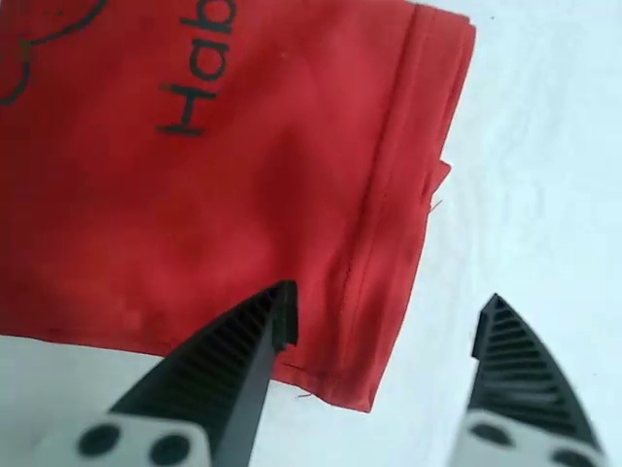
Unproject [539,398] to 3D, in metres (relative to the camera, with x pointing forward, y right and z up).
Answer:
(0.086, 0.042, -0.032)

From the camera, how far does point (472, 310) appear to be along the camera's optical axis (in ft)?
0.626

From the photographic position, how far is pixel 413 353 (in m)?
0.196

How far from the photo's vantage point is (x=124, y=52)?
6.02 inches

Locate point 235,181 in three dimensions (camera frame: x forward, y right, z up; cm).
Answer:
(16.1, -3.2, 1.9)

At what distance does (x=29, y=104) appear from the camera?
0.154m

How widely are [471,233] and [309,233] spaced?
0.226ft

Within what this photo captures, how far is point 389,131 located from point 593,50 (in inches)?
3.34

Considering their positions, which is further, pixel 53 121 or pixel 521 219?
pixel 521 219

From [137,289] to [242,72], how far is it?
0.297 feet

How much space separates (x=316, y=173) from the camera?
0.163 m

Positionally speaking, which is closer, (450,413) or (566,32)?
(566,32)

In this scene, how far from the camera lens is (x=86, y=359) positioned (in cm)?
19.7

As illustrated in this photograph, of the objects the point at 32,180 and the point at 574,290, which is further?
the point at 574,290

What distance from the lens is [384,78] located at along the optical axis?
0.519ft

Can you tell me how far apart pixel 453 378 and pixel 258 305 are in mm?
120

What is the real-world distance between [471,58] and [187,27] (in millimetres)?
105

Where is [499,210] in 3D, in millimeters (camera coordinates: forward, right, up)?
(180, 73, 10)

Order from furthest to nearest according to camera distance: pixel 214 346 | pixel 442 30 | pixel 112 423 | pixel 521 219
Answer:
1. pixel 521 219
2. pixel 442 30
3. pixel 214 346
4. pixel 112 423

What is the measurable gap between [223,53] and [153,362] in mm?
135

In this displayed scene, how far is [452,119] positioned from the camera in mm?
167

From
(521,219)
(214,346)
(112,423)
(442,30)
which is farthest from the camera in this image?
(521,219)

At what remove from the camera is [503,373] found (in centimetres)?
9.2
